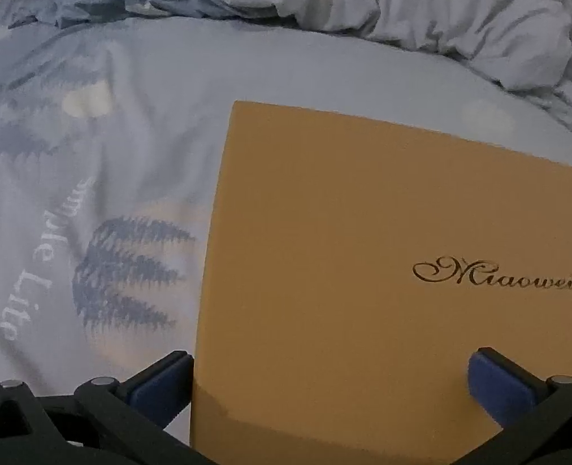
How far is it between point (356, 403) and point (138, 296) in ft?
0.659

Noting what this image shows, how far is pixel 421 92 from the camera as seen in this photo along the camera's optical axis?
60.9cm

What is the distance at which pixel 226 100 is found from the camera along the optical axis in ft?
1.574

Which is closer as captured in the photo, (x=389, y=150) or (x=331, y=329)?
(x=331, y=329)

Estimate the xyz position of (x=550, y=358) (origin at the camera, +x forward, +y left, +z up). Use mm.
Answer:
(140, -105, -50)

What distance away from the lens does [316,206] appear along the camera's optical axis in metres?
0.181

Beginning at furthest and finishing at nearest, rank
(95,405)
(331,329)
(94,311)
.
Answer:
(94,311) → (331,329) → (95,405)

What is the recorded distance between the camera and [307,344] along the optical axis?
13.2 cm

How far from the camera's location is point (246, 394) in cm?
11.8

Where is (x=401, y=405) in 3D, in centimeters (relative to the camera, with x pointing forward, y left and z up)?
(12.1, -3.5, -5.4)

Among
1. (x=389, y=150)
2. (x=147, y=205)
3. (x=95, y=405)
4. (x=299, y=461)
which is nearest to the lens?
(x=95, y=405)

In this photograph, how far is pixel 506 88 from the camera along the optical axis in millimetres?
708

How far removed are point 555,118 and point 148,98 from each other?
74.6 centimetres

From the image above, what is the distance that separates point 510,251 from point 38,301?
294 mm

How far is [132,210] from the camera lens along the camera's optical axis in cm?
33.4

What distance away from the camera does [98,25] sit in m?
0.612

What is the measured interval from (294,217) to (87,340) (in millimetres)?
170

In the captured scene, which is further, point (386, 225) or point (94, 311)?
point (94, 311)

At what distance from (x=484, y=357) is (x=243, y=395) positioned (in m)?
0.074

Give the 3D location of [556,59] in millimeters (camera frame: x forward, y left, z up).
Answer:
(683, -539, 369)

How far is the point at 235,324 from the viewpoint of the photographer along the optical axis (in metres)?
0.136

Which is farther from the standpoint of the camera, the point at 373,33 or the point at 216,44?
the point at 373,33

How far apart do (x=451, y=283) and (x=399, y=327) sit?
0.034m
